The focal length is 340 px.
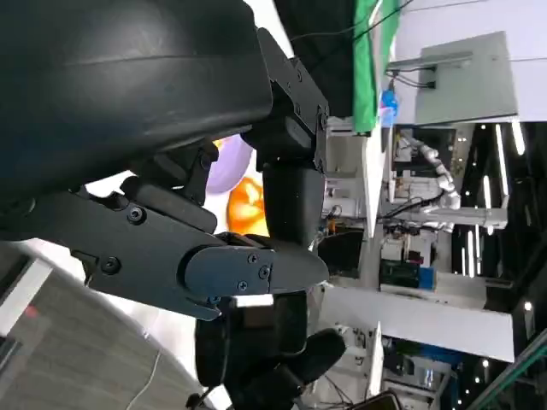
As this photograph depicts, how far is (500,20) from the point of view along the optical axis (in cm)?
180.4

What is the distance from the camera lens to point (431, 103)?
1.37 meters

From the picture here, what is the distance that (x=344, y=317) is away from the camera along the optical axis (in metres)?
3.10

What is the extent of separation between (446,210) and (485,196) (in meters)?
2.74

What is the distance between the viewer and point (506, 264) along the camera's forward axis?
4514 millimetres

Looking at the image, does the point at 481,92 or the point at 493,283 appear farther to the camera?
the point at 493,283

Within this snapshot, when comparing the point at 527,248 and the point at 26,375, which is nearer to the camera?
the point at 26,375

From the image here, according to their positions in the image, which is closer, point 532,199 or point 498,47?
point 498,47

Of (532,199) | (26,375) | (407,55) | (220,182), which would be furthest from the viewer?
(532,199)

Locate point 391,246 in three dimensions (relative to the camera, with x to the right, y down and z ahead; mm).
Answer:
(1652, 585, 4888)

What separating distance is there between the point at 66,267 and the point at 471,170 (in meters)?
5.30

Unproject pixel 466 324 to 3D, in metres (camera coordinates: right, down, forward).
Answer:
(1.503, 0.946, 2.665)

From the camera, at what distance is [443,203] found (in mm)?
2245

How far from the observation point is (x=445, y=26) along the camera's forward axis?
1919 mm

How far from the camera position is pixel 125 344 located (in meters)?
1.32

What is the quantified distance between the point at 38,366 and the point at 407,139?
7.928 ft

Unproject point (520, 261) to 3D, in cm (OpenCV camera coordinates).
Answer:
(324.6, 74.8, 446.5)

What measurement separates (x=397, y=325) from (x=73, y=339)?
8.281ft

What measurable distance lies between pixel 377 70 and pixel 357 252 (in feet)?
5.90

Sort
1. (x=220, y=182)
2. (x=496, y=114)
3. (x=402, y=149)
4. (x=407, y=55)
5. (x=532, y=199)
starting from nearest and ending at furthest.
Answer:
1. (x=220, y=182)
2. (x=496, y=114)
3. (x=407, y=55)
4. (x=402, y=149)
5. (x=532, y=199)

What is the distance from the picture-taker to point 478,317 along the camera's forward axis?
265.0 centimetres

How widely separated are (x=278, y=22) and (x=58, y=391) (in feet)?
4.14

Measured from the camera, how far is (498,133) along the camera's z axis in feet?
15.00
